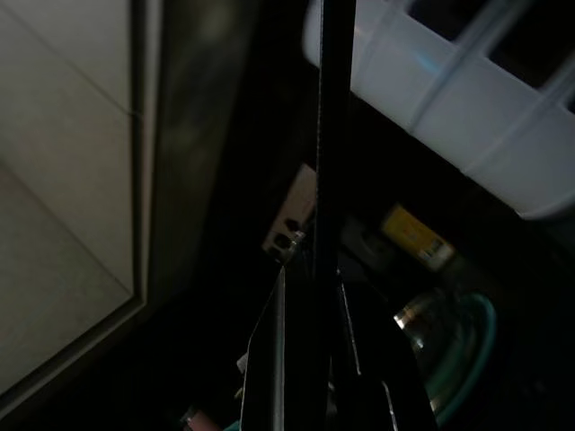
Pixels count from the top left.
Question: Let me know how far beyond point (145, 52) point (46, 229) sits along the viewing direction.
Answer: 60.8 cm

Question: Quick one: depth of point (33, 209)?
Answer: 113.6 cm

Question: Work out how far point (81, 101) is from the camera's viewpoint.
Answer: 65.9 cm

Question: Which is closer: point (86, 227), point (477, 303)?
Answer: point (477, 303)

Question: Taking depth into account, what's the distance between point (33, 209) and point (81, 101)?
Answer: 66.2 cm

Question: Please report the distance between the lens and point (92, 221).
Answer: 97.6 cm

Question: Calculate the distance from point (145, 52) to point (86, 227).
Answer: 69.9 cm

